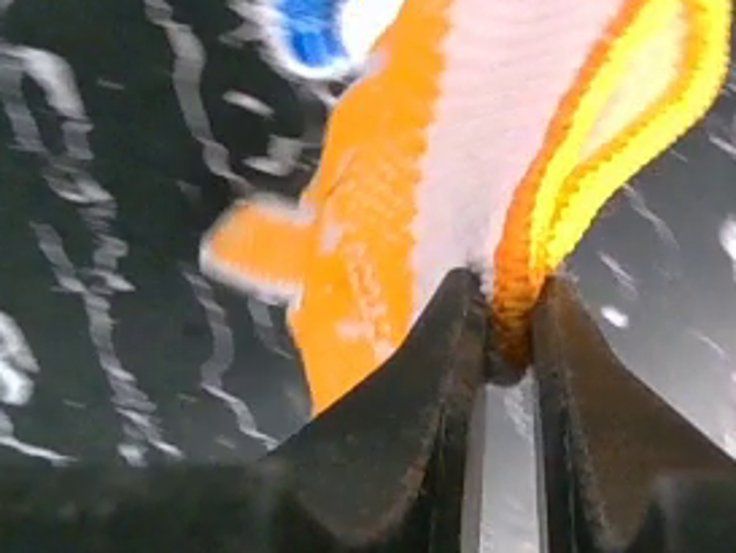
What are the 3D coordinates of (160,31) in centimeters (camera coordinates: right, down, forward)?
(-6.9, -8.3, 36.1)

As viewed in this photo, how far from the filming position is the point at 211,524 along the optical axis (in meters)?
0.036

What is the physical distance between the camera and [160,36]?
0.361 m

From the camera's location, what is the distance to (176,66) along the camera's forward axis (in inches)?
14.26

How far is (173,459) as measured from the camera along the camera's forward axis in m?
0.373

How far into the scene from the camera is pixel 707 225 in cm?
38.2

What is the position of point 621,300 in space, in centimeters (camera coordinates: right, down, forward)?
(9.3, 0.9, 38.1)

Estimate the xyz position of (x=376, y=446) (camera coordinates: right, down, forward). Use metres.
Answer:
(0.001, 0.013, 0.087)

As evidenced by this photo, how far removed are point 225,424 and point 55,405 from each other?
55 millimetres

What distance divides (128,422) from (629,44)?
0.270 m

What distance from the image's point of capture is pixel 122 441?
371mm

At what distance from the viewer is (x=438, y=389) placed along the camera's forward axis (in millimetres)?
100

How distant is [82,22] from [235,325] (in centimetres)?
11.3

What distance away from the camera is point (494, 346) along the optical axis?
133 millimetres

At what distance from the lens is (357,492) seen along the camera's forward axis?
7.7cm
